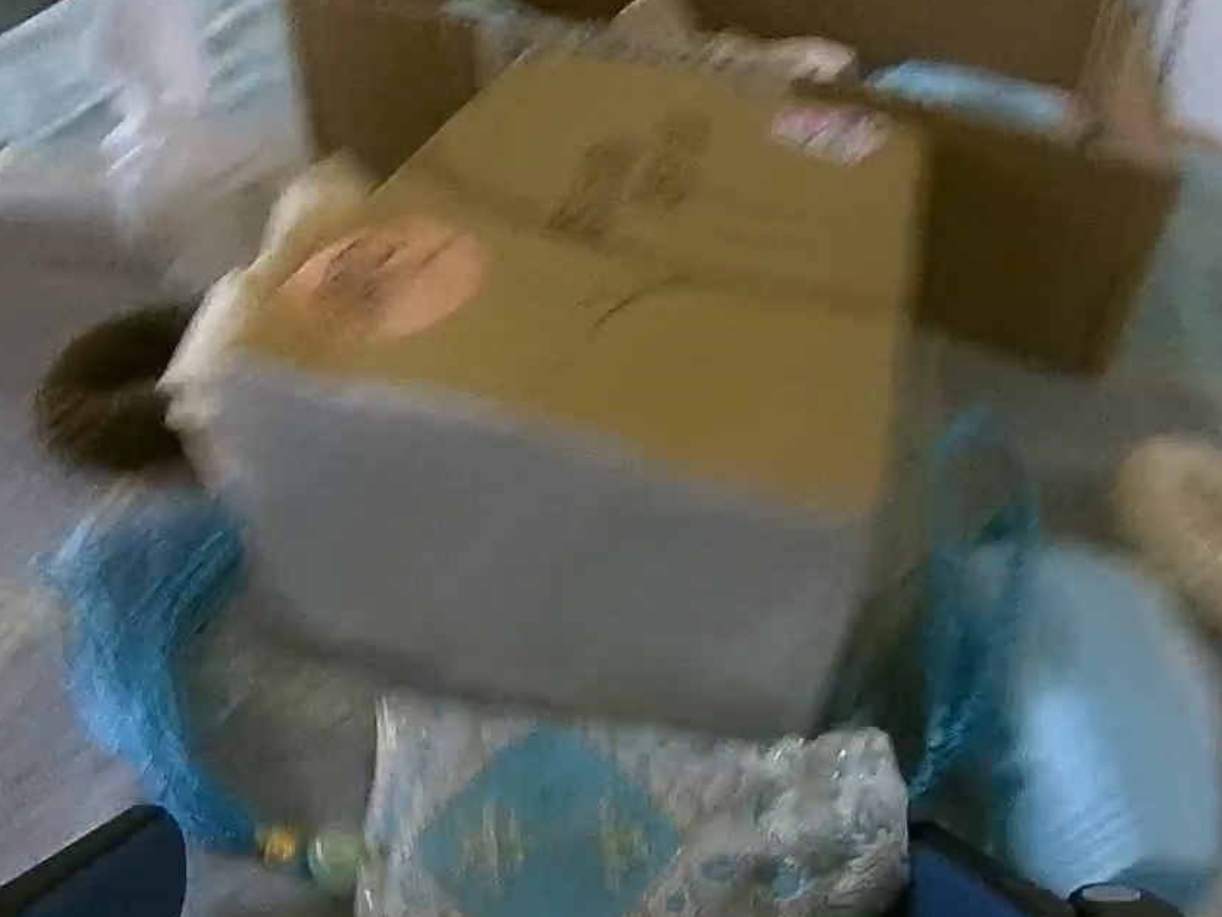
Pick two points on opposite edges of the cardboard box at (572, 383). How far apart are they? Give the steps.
Real size ≈ 9.1 cm
Edges: (240, 331), (890, 433)
Size in the image = √((890 − 240)² + (433 − 331)²) = 658 px
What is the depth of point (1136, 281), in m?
0.218
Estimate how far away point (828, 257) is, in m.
0.164
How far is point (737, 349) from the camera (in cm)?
14.7
